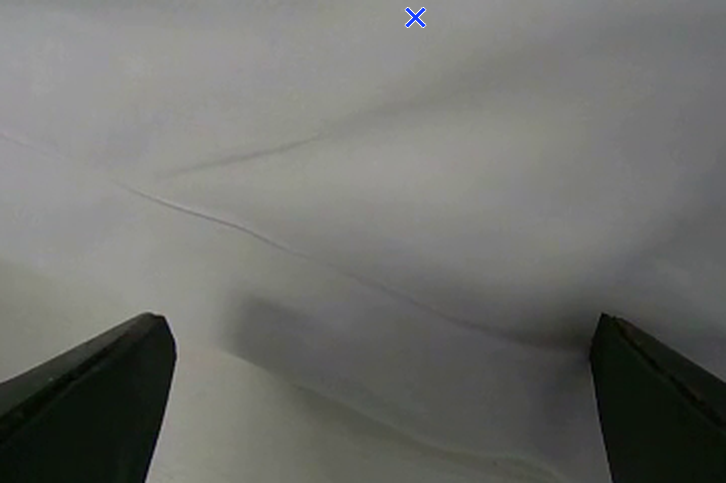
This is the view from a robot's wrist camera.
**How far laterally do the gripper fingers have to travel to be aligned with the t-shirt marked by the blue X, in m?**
0.006 m right

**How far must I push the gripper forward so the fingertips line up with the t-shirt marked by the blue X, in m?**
0.043 m

